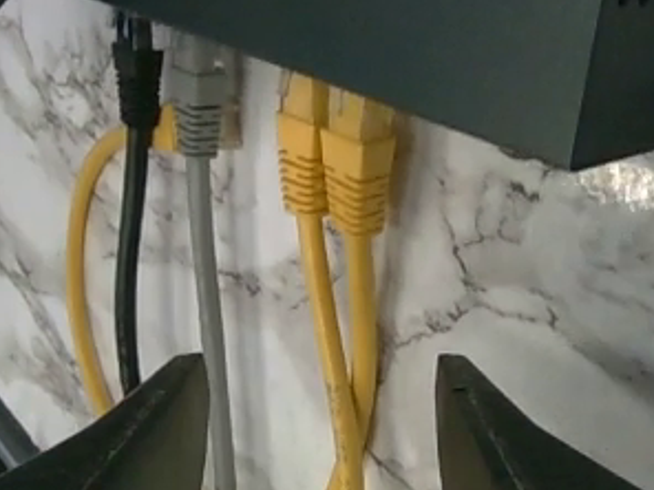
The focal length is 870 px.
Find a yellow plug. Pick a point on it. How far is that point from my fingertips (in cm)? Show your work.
Where the fingertips would meet: pixel (319, 375), depth ≈ 14.9 cm
Yellow plug: pixel (356, 135), depth ≈ 16.6 cm
Ahead = object depth - fingertip depth = 16.6 - 14.9 = 1.7 cm
Right of the fingertips ≈ 0.6 cm
Down from the fingertips ≈ -4.4 cm
Distance = √(ahead² + right² + down²) = √(1.7² + 0.6² + (-4.4)²) = 4.8 cm
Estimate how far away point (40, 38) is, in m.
0.313
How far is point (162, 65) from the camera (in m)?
0.228
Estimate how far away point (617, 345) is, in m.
0.151
